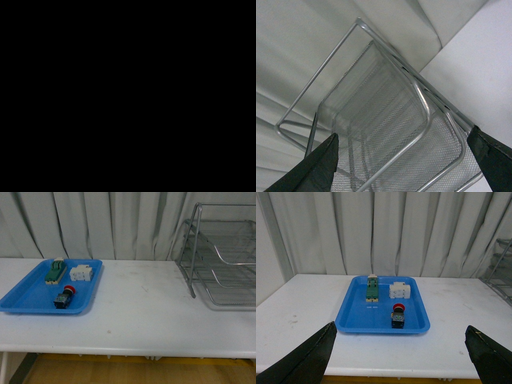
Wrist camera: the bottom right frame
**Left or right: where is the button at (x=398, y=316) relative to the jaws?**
Right.

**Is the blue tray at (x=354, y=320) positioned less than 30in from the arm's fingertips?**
Yes.

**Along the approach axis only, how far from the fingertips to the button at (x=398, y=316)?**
Roughly 28.2cm.

